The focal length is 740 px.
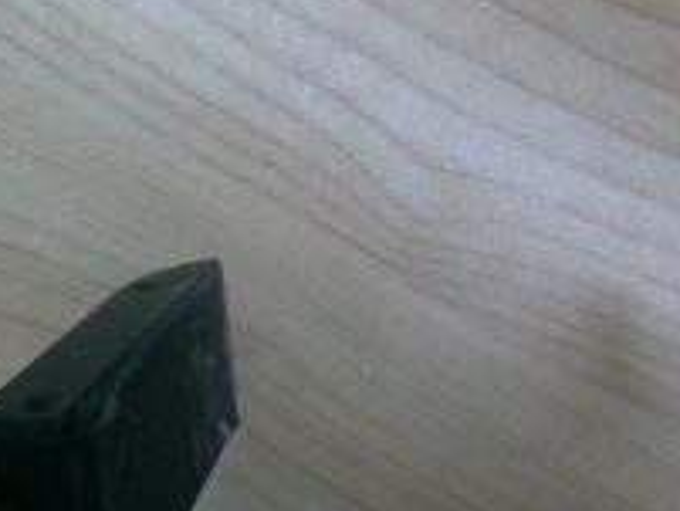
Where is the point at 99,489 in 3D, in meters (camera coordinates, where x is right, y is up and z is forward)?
(-0.020, -0.020, 0.068)

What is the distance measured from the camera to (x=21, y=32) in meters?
0.123

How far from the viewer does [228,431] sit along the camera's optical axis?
0.114m

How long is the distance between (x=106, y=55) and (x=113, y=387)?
0.226 feet

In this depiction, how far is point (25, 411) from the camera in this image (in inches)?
2.63

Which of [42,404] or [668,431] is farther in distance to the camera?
[668,431]

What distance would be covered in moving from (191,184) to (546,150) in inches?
2.26

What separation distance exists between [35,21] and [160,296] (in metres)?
0.060

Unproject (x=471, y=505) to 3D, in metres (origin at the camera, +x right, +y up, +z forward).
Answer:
(0.022, -0.041, 0.118)

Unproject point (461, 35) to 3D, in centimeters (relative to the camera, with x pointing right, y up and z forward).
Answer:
(2.0, 3.7, 12.2)

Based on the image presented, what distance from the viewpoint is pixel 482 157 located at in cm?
12.1

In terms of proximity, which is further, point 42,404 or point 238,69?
point 238,69

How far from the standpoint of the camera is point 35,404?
6.8 cm

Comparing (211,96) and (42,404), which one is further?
(211,96)

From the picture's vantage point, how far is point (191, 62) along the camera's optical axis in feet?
0.401

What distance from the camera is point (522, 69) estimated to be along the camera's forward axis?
0.398 ft

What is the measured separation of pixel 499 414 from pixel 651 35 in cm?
7.0

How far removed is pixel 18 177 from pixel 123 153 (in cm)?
1.5

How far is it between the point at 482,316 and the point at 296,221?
3.4 centimetres

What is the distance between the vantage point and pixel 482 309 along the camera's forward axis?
0.392 ft

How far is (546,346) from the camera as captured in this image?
0.119 meters
